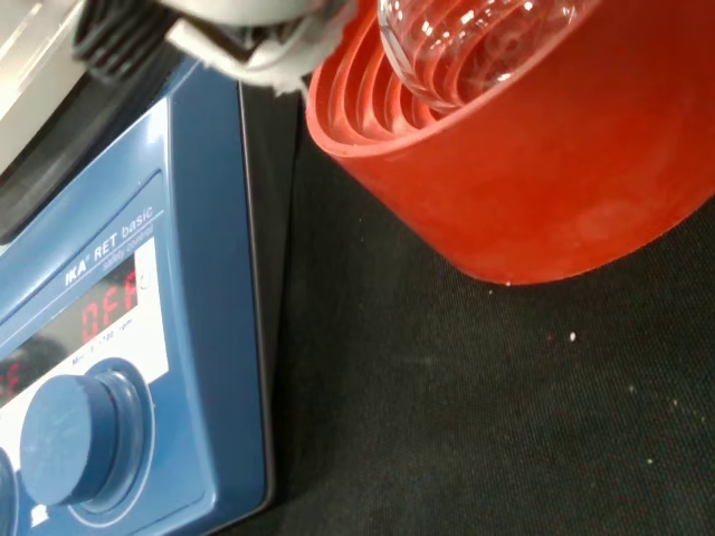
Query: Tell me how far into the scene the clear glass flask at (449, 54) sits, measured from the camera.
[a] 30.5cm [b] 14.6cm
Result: b
